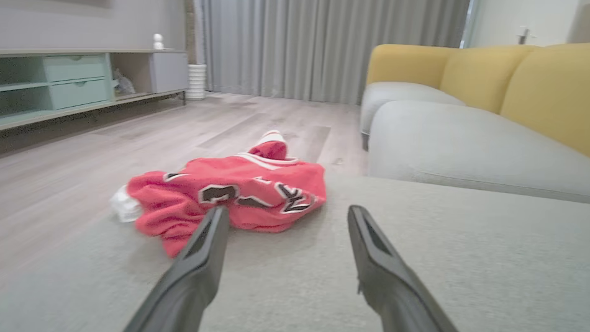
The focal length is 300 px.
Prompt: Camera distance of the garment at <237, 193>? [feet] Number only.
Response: 0.9

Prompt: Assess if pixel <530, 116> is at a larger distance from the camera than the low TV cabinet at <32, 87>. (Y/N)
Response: N

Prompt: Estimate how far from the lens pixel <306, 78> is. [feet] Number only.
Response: 12.3

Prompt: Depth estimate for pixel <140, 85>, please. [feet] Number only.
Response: 8.2

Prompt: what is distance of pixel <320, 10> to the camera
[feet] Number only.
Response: 11.5

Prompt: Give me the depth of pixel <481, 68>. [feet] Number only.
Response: 6.1

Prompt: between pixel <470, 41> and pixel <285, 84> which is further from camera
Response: pixel <285, 84>

